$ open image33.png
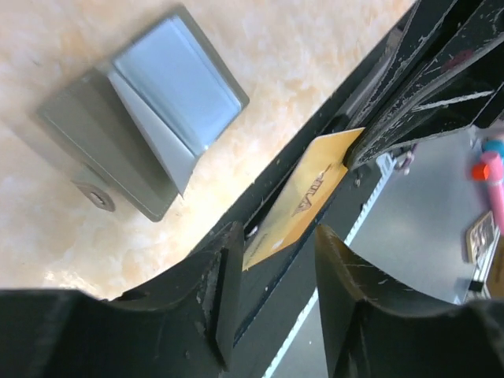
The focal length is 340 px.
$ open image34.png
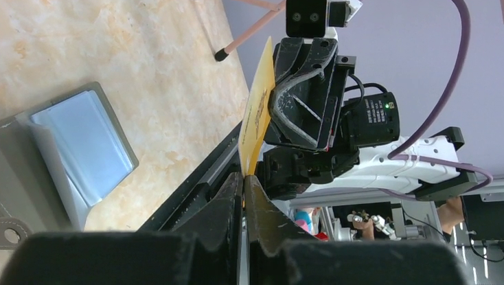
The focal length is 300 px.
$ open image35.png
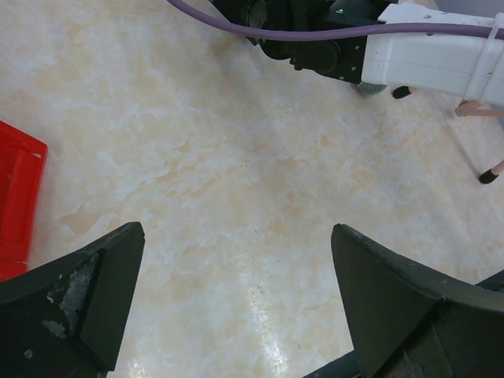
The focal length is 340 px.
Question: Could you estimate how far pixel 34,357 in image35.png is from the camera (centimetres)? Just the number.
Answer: 6.8

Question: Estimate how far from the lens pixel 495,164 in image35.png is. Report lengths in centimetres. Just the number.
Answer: 64.7

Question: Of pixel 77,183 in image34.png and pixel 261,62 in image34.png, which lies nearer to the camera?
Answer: pixel 261,62 in image34.png

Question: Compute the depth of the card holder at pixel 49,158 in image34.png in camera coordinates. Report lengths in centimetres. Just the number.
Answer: 20.5

